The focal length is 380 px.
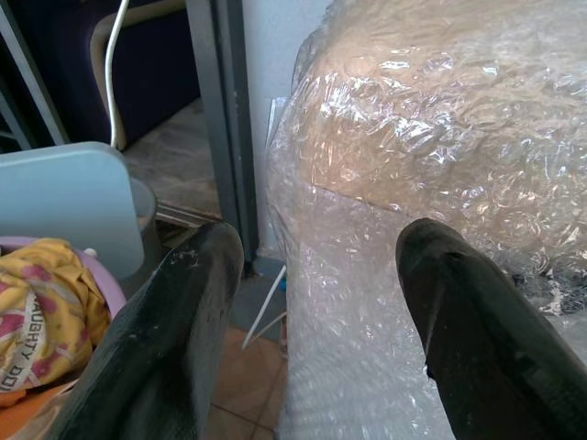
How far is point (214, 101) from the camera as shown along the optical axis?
2.393ft

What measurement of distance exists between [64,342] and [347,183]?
0.278 metres

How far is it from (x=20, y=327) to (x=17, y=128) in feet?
3.124

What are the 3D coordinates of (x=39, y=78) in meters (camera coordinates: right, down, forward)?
(-0.717, -0.387, 1.025)

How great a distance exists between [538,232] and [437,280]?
4.8 centimetres

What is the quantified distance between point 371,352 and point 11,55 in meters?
1.233

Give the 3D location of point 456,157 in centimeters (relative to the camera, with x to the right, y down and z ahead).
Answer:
(4.6, -1.7, 10.6)

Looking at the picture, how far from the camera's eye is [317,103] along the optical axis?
0.125 meters

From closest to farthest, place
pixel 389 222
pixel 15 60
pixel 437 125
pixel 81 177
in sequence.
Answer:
pixel 437 125, pixel 389 222, pixel 81 177, pixel 15 60

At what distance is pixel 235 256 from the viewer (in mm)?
112

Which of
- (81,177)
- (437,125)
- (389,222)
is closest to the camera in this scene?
(437,125)

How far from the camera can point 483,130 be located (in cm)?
10.2

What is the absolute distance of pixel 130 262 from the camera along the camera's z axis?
1.634 ft

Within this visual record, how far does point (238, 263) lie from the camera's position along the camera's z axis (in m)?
0.116

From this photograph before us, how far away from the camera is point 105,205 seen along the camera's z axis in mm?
449

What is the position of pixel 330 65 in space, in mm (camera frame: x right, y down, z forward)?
(11, -50, 121)

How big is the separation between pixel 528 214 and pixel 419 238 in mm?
35

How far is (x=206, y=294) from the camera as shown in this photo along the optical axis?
70 millimetres

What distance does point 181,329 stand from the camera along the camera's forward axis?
6.0 centimetres

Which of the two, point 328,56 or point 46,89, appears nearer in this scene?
point 328,56

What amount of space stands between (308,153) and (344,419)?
15.2 centimetres

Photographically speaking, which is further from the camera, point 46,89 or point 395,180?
point 46,89

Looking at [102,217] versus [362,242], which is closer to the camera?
[362,242]
